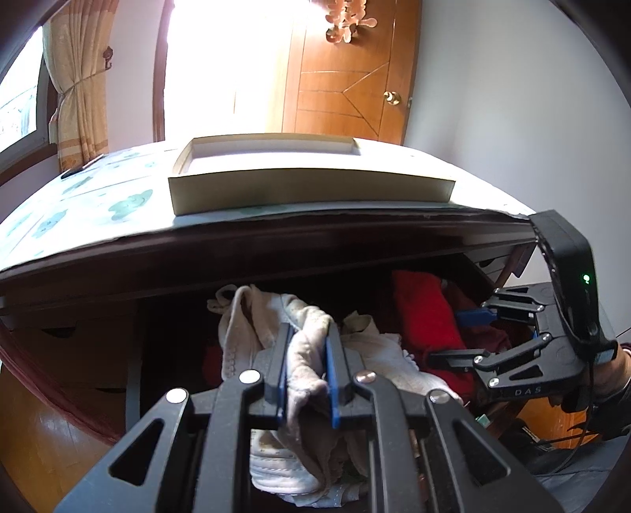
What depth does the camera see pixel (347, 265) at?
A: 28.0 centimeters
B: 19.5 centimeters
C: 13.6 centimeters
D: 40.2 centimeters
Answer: B
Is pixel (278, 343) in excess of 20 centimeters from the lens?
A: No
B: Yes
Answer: A
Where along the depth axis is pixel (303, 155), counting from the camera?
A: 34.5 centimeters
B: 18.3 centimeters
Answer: A
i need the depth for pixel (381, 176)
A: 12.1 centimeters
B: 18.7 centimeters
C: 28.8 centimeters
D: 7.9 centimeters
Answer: B
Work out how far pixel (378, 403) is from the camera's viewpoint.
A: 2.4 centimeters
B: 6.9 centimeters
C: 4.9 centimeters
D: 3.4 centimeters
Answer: B
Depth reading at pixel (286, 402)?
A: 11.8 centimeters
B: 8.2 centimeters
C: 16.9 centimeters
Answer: B
